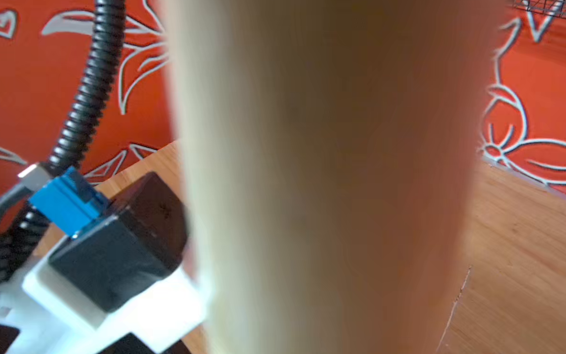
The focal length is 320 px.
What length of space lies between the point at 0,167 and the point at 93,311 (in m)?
0.560

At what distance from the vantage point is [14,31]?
1.559 ft

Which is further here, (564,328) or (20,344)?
(564,328)

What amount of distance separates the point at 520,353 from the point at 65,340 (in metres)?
0.413

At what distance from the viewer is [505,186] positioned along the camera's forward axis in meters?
0.475

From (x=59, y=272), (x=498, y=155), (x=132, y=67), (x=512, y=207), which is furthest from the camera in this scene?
(x=132, y=67)

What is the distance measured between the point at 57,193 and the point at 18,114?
1.725ft

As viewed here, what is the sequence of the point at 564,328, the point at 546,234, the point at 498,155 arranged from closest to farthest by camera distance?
the point at 564,328 < the point at 546,234 < the point at 498,155

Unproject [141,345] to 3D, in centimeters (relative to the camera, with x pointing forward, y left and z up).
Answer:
(15.7, 6.3, -7.0)

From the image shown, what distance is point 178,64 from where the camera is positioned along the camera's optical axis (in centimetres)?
7.0

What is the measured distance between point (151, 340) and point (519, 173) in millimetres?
595

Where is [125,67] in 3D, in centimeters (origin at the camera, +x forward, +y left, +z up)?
(59.1, 27.6, 18.5)

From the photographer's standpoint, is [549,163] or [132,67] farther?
[132,67]

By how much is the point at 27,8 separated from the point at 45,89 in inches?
4.33

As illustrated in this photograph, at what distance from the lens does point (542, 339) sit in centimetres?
33.9

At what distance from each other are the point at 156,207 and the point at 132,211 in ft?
0.042

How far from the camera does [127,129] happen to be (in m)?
0.645

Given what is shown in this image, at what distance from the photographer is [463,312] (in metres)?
0.370

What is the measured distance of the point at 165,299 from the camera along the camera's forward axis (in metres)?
0.120

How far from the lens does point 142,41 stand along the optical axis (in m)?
0.587

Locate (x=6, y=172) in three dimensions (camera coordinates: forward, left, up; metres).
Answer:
(0.550, 0.433, 0.009)

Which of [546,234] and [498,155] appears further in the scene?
[498,155]

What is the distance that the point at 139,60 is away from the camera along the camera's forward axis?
0.600 m
